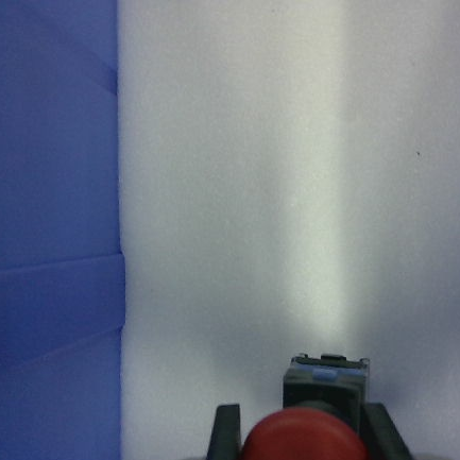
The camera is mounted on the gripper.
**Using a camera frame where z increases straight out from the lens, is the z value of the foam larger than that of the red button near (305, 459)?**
yes

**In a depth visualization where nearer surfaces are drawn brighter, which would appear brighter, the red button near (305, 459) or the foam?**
the red button

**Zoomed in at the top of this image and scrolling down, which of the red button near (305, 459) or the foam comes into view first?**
the foam

